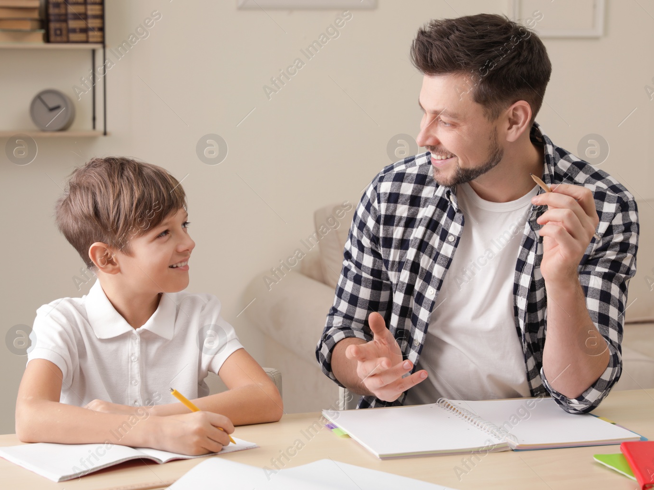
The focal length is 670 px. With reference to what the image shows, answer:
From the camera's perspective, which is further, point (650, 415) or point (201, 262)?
point (201, 262)

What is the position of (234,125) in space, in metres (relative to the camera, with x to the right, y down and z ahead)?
(-0.35, -0.45, 2.52)

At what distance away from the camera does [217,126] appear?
2.50 meters

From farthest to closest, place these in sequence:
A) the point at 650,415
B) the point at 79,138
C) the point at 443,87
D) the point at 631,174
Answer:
the point at 631,174 > the point at 79,138 > the point at 443,87 > the point at 650,415

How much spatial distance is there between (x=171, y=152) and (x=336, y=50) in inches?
29.2

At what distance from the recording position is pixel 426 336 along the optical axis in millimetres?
1377

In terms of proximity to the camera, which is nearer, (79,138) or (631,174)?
(79,138)

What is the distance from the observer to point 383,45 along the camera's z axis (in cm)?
263

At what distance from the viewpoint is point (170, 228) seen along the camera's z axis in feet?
4.05

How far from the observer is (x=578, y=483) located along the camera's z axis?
0.84 metres

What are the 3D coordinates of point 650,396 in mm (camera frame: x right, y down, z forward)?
(571, 267, 1206)

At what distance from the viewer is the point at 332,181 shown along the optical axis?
2.67 metres

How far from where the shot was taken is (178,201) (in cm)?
126

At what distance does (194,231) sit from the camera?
2526mm

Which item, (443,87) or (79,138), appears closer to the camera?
(443,87)

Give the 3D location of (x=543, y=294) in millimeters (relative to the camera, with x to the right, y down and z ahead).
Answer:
(409, 93, 1289)

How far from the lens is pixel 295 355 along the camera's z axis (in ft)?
7.65

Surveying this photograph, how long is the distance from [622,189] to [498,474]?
0.70 m

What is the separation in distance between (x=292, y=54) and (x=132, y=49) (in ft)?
1.91

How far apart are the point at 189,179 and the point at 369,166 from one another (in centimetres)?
71

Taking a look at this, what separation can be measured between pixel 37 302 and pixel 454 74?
70.0 inches

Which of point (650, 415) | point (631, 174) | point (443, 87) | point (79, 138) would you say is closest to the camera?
point (650, 415)

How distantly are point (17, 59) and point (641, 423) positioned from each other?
2158mm
